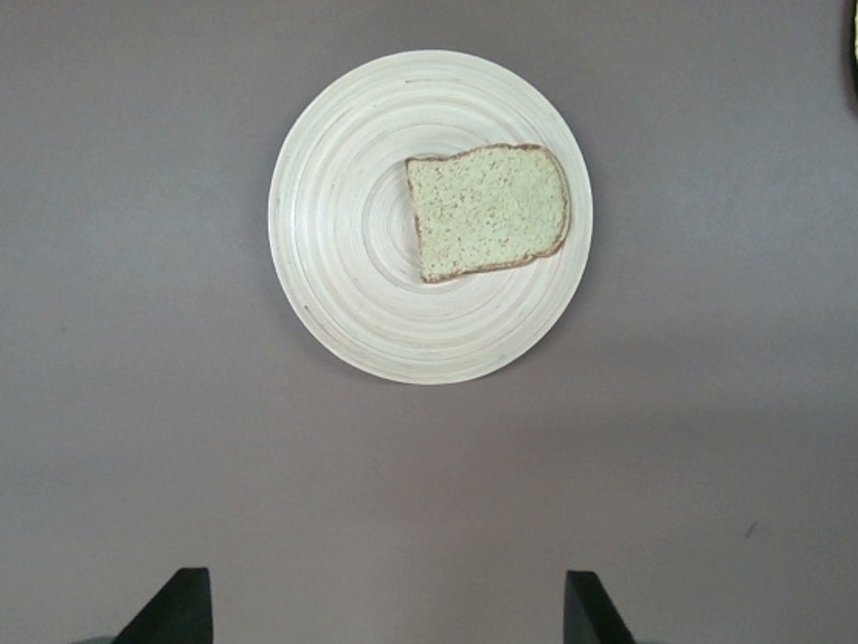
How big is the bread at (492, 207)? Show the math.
True size ~ 14.2 cm
Opposite edges: (415, 221), (567, 195)
Size in the image = sqrt((567 - 415)**2 + (221 - 195)**2) = 154 px
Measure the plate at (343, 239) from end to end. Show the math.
True size ~ 30.6 cm
Opposite edges: (430, 50), (430, 384)
Size in the image = 384 - 50 = 334 px
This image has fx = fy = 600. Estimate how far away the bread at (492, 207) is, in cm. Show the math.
Depth = focal length * true size / size in the image = 600 * 14.2 / 154 = 55.3 cm
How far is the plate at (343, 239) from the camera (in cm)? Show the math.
Depth = focal length * true size / size in the image = 600 * 30.6 / 334 = 55.0 cm
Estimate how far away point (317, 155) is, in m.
0.560
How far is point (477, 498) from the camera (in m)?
0.642
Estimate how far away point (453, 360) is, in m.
0.591
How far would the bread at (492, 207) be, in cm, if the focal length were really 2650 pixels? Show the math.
Depth = focal length * true size / size in the image = 2650 * 14.2 / 154 = 244.4 cm
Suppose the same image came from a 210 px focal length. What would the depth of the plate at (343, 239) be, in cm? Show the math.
Depth = focal length * true size / size in the image = 210 * 30.6 / 334 = 19.2 cm
